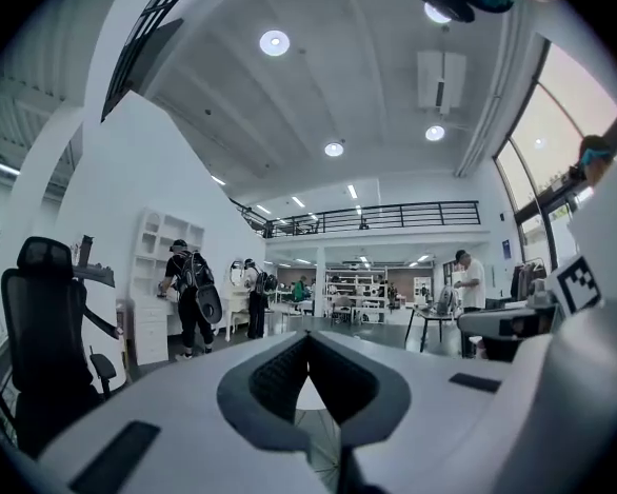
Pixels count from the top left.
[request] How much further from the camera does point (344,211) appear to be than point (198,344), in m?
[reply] 3.72 metres
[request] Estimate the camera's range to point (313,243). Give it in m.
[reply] 5.63 metres
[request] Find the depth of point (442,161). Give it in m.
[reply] 4.28 metres
